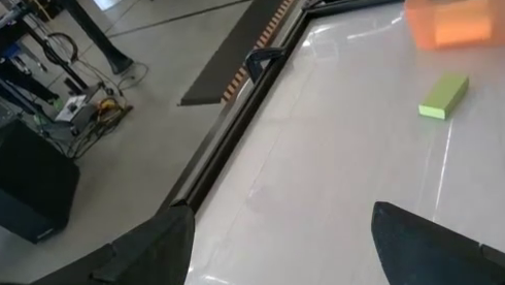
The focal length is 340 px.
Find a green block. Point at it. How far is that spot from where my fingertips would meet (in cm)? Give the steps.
Where the fingertips would meet: at (285, 215), depth ≈ 11.0 cm
Green block: at (447, 92), depth ≈ 37.7 cm
Ahead = object depth − fingertip depth = 37.7 − 11.0 = 26.7 cm
Right of the fingertips ≈ 21.0 cm
Down from the fingertips ≈ -9.2 cm
Total distance = √(ahead² + right² + down²) = √(26.7² + 21.0² + (-9.2)²) = 35.2 cm
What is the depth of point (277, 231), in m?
0.376
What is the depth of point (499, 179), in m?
0.305
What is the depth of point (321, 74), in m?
0.528
